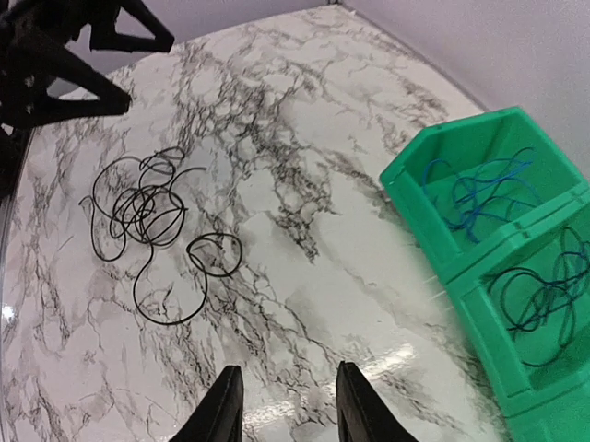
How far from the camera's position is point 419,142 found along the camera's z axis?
0.26 meters

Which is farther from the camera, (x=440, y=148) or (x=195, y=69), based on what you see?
(x=195, y=69)

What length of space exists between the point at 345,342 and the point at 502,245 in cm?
14.4

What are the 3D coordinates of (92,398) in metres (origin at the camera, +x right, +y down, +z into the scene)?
(-0.179, 0.166, 0.223)

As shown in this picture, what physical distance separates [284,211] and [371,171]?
0.10 metres

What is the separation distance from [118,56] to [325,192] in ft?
1.94

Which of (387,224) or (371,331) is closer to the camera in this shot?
(371,331)

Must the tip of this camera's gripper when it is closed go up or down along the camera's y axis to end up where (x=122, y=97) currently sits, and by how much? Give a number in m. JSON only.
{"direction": "up", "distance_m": 0.122}

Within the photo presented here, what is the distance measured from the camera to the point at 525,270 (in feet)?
0.80

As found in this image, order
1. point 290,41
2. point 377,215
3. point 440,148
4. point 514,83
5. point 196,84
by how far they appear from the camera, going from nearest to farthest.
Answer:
1. point 440,148
2. point 377,215
3. point 514,83
4. point 196,84
5. point 290,41

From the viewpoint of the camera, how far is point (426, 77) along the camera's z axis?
0.43 m

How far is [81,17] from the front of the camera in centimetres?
17.5

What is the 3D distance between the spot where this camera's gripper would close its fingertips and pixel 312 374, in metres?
0.15

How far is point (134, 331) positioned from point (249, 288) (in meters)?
0.12

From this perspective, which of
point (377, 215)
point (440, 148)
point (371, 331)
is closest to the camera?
point (371, 331)

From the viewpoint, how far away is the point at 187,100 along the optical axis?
44.0 cm

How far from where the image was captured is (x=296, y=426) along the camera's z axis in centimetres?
20.8

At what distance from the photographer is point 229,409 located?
0.248 ft

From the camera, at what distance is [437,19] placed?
0.41 meters

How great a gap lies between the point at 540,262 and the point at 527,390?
0.486 ft

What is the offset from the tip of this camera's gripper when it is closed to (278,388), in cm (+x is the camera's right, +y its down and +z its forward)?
(-0.8, 8.1, 13.2)

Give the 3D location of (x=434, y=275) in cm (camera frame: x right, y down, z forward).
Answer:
(13.3, 5.2, 26.4)

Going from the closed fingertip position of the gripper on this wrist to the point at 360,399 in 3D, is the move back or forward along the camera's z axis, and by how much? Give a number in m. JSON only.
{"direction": "back", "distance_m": 0.023}

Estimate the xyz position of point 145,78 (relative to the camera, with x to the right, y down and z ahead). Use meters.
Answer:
(-0.258, -0.255, 0.502)

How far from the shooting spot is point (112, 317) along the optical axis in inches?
10.50

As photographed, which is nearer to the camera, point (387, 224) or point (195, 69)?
point (387, 224)

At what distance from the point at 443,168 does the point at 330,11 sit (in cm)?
50.1
